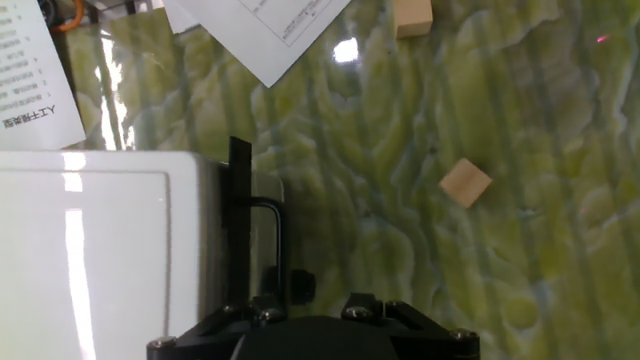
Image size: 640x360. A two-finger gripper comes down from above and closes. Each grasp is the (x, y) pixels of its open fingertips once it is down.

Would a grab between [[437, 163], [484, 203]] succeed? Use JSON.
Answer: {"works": true}

